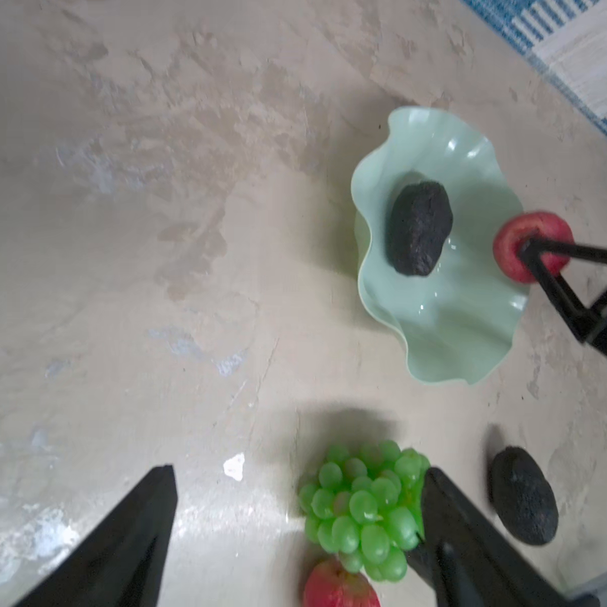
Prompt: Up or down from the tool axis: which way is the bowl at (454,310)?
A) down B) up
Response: A

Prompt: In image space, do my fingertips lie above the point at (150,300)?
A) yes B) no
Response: B

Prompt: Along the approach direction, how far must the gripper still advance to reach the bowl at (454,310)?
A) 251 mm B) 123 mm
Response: A

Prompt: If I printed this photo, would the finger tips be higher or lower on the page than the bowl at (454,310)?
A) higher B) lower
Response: B

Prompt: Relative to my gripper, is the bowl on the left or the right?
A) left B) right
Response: B

